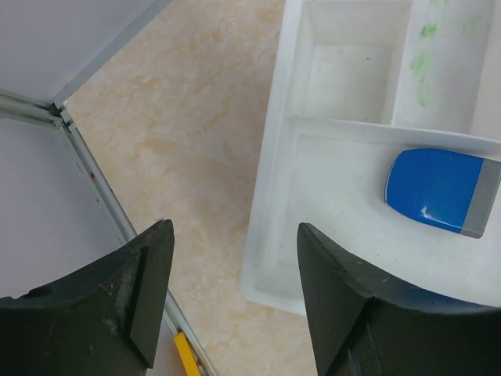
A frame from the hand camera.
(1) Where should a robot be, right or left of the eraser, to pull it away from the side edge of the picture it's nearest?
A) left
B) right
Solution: A
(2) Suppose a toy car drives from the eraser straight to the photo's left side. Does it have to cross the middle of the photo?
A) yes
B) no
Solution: A
